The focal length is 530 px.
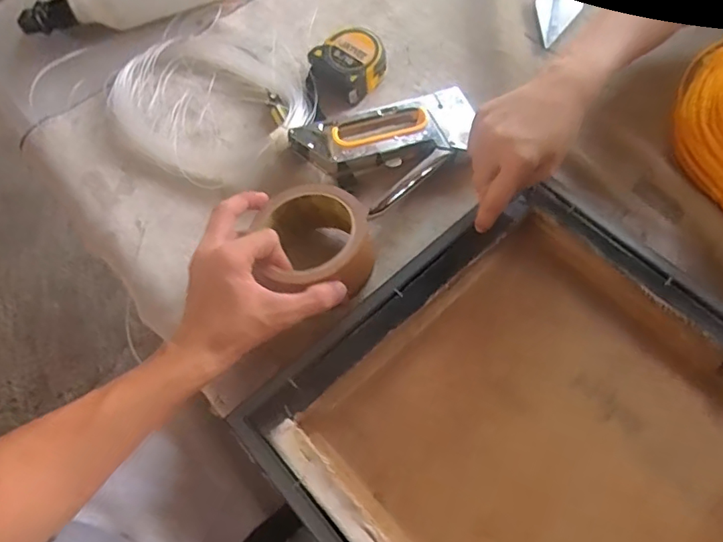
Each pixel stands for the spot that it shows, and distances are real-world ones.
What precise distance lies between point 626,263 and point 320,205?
0.256 m

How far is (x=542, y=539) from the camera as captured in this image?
362 mm

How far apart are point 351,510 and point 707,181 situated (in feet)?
1.350

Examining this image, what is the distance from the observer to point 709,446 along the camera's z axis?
0.372 metres

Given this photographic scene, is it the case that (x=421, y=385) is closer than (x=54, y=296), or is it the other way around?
(x=421, y=385)

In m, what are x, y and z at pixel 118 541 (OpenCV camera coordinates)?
(-0.179, 0.199, 0.387)

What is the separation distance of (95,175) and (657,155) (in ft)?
1.776

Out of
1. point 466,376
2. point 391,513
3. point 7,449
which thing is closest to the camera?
point 7,449

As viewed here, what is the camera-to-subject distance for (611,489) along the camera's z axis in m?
0.370

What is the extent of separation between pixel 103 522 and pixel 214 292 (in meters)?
0.201

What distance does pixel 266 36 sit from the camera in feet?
1.952

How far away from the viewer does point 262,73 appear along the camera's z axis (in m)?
0.556

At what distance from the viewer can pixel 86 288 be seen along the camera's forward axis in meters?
1.305

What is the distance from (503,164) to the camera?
392mm

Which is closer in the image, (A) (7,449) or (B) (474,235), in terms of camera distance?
(A) (7,449)

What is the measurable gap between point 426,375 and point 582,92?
0.249 m

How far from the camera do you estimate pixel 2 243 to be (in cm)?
141.0

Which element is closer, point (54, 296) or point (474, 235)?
point (474, 235)

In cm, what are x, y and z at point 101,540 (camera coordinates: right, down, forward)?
(-19.1, 19.8, 38.6)

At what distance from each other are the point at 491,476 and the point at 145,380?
0.250 metres

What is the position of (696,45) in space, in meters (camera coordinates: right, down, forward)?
(0.353, -0.238, 0.554)

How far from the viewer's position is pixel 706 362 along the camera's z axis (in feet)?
1.282

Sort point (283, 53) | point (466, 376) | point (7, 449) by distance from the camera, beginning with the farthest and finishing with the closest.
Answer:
point (283, 53) → point (466, 376) → point (7, 449)
